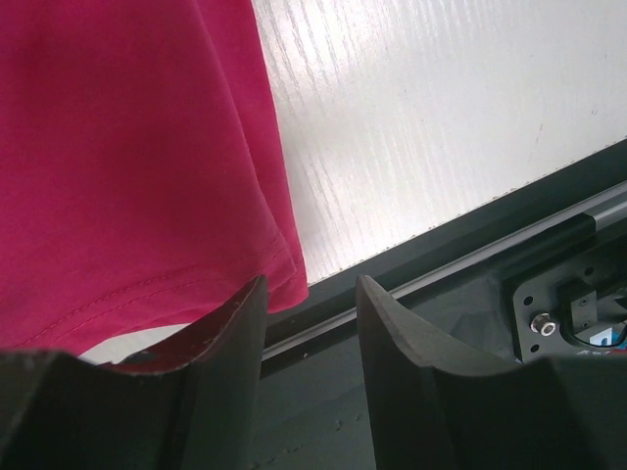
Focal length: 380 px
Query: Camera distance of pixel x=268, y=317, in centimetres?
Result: 19.4 cm.
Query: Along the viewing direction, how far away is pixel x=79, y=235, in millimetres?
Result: 147 mm.
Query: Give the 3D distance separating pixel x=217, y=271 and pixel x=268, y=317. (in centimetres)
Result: 4.9 cm.
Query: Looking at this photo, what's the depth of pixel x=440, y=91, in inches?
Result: 6.5 in.
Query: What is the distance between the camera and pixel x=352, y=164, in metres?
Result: 0.169 m.
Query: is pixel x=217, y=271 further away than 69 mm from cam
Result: Yes.
